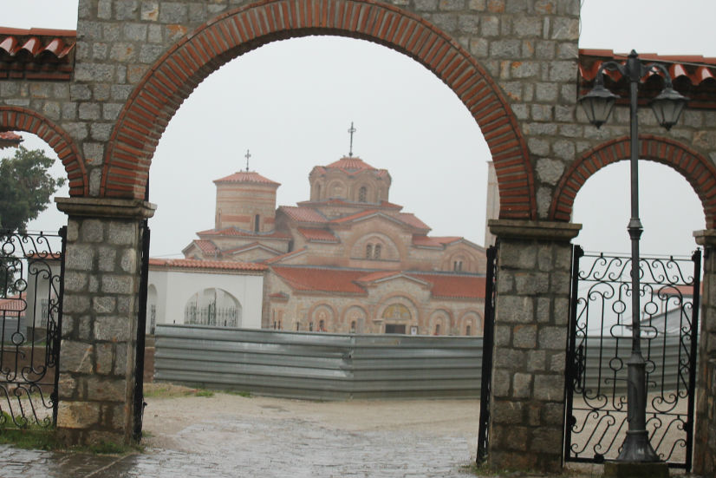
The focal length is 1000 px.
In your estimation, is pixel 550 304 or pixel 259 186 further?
pixel 259 186

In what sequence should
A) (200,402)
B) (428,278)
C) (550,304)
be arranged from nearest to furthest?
(550,304) → (200,402) → (428,278)

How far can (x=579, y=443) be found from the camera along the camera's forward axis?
1296 cm

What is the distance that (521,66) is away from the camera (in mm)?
9966

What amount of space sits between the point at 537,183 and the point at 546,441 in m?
2.49

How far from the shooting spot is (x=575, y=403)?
19.4 metres

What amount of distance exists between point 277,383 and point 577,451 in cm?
937

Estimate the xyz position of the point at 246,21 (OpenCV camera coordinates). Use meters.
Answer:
(-1.12, -2.18, 10.03)

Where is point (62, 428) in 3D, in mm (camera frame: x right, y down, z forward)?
(-2983, 1911, 9916)

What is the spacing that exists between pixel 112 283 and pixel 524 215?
4140mm

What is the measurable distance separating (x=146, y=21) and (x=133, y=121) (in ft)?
3.34

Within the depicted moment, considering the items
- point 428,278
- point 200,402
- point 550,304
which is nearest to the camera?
point 550,304

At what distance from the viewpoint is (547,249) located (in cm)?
984

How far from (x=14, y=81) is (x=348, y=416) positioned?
27.1 ft

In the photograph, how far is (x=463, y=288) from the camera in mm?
61315

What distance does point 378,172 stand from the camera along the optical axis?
7166 centimetres

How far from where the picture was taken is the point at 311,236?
63628mm

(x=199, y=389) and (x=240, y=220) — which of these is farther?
(x=240, y=220)

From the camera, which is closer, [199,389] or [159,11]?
[159,11]

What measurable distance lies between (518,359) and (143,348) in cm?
381

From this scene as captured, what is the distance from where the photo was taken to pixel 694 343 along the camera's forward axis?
10.1 m

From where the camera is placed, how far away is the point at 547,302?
9826mm

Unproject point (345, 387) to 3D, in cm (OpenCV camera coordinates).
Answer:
(-23, 273, 1841)
